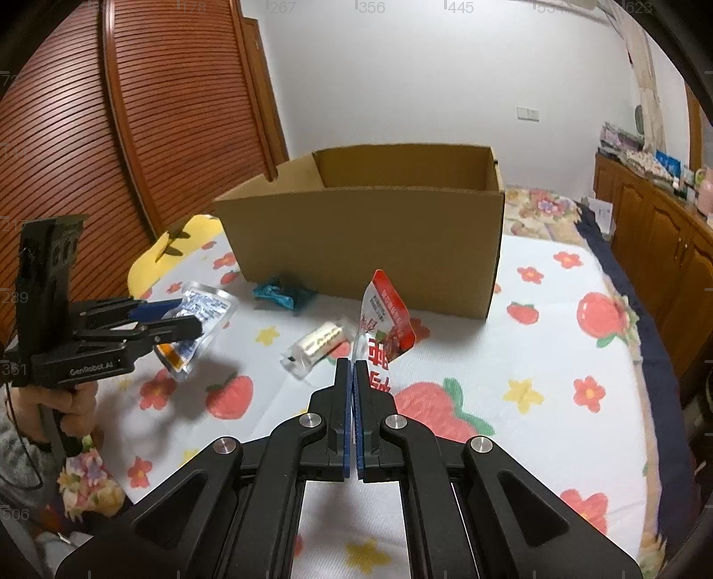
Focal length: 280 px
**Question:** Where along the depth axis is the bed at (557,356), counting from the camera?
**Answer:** Approx. 181 millimetres.

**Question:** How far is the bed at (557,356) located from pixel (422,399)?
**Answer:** Approx. 127 millimetres.

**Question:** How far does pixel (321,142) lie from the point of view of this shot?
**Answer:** Approx. 2008 millimetres.

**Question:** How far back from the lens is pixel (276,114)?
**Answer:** Approx. 1882 millimetres.

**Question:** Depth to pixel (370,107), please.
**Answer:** Approx. 1693 millimetres.

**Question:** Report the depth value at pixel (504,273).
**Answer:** Approx. 279 millimetres.

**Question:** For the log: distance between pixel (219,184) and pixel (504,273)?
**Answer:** Approx. 1056 millimetres.

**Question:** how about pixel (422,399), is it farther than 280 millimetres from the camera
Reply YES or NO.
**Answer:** NO.

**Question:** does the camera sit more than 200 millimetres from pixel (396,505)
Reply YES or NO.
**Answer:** NO.

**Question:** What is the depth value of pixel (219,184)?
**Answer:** Approx. 950 millimetres.

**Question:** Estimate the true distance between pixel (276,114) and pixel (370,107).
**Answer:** Approx. 795 millimetres.

